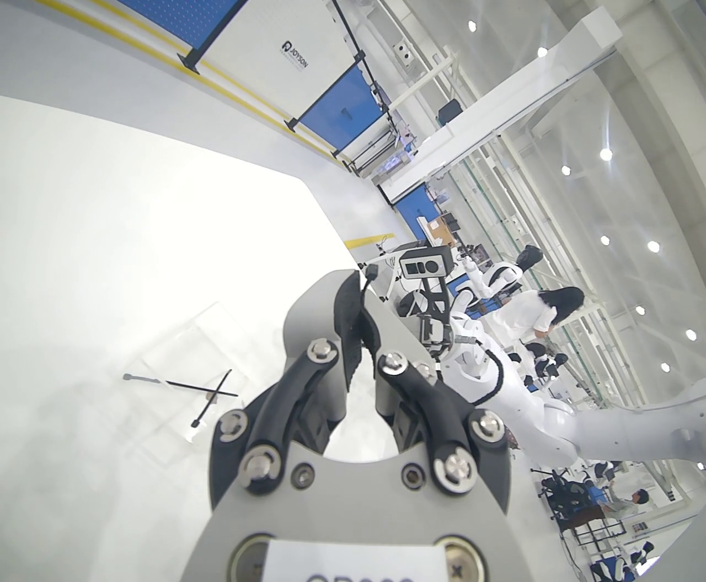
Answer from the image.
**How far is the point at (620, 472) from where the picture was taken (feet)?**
11.9 ft

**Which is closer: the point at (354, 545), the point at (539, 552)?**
the point at (354, 545)

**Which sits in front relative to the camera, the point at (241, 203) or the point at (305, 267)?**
the point at (241, 203)

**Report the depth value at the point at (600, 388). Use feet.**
16.1 ft

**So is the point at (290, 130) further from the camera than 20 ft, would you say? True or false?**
false

